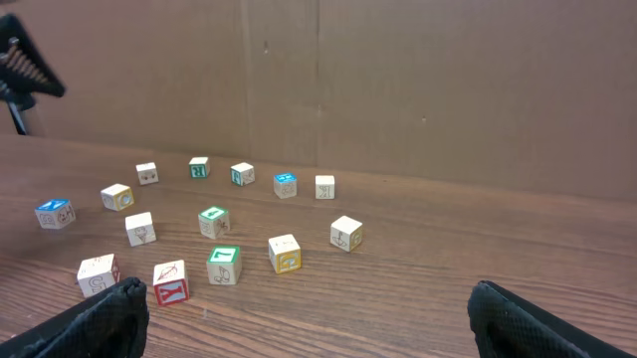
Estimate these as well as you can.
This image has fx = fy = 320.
Which way do we move the white cube at (98,273) to line it up with the gripper, right or left in the photo?
1. left
2. right
2
In the camera view, which horizontal direction from the gripper is the red-edged block at (171,292) in?
1. right
2. left
2
Would 5 inches of travel straight ahead put the fingertips further forward than the white cube at (98,273)?
1. No
2. Yes
1
